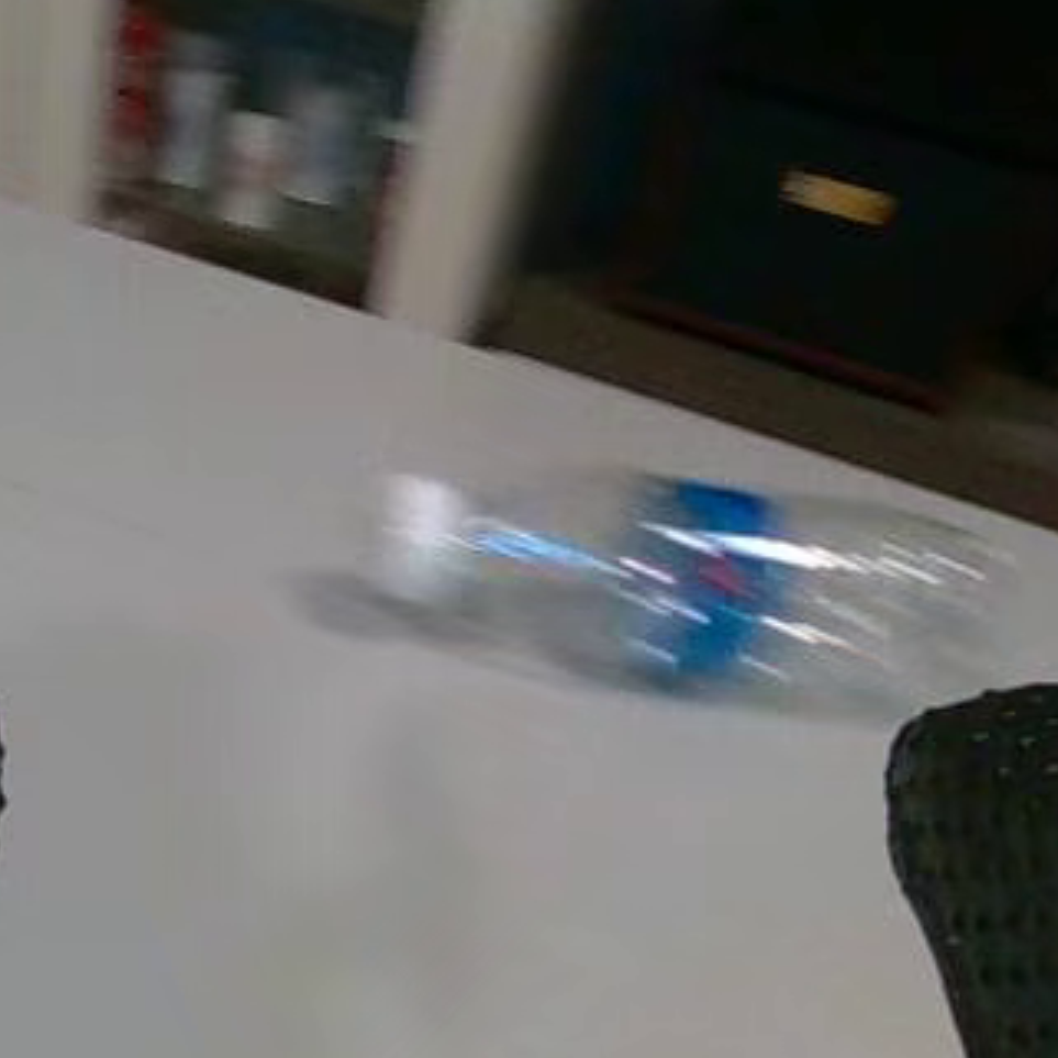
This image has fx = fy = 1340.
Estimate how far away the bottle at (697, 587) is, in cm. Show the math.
True size ≈ 16.2 cm
Edges: (382, 544), (992, 628)
Apparent size = √((992 − 382)² + (628 − 544)²) = 616 px
Distance = focal length × true size / apparent size = 1340 × 16.2 / 616 = 35.2 cm
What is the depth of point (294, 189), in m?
1.011
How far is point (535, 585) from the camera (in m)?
0.335
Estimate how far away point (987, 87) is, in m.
0.821
